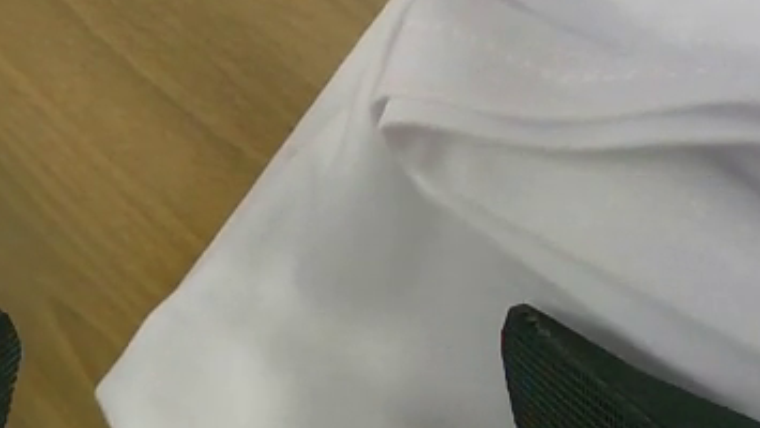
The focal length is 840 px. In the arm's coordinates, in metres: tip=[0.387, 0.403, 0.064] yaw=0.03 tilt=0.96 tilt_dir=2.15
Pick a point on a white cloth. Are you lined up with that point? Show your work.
White cloth: pixel (656, 103)
Going straight down, the gripper lands at: (354, 294)
Gap right in the image ~ 0.059 m
Gap up in the image ~ 0.038 m
Image right, in the arm's axes = (cos(yaw), sin(yaw)) = (cos(0.03), sin(0.03)) = (1.000, 0.030)
Image up, in the arm's axes = (-sin(yaw), cos(yaw)) = (-0.030, 1.000)
Move = gap right * image right + gap up * image up = 0.059 * (1.000, 0.030) + 0.038 * (-0.030, 1.000) = (0.058, 0.040) m
Target = tip + move = (0.387, 0.403) + (0.058, 0.040) = (0.445, 0.443) m
Length of the move = sqrt(0.058**2 + 0.040**2) = 0.070 m
Lined up (within 0.02 m)? 0.070 >= 0.02, so no
